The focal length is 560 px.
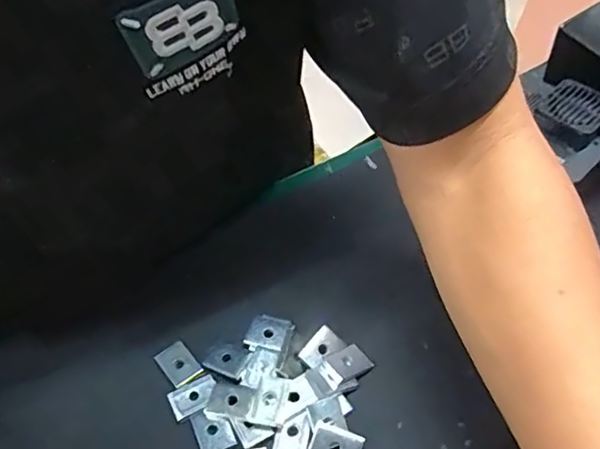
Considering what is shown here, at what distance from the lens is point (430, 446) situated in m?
0.30

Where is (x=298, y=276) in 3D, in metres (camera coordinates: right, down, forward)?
(0.001, 0.036, 0.374)

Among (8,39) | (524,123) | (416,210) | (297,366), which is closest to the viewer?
(8,39)

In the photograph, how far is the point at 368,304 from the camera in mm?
361

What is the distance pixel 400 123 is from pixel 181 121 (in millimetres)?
102

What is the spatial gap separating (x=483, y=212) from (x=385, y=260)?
0.13m

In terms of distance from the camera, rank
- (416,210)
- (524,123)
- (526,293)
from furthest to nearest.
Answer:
(416,210) → (524,123) → (526,293)

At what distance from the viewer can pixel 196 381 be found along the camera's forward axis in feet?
1.10

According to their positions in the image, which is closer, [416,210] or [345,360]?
[416,210]

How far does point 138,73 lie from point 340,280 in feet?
0.60

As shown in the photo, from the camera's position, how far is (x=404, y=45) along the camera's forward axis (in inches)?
9.31

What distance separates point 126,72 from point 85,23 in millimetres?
27

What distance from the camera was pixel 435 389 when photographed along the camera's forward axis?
0.32 metres

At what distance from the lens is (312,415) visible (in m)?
0.31

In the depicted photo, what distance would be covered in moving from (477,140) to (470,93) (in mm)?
23

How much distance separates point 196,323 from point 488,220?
7.70 inches

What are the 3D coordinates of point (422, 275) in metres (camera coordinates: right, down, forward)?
(0.085, 0.036, 0.377)

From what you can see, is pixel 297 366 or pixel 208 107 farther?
pixel 297 366

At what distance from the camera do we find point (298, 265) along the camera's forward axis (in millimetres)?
379

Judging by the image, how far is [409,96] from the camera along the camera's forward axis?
24.7 cm

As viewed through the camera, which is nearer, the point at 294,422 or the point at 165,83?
the point at 165,83

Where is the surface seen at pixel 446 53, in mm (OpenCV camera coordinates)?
(61, -68, 239)

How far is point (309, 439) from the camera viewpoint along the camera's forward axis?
11.90 inches
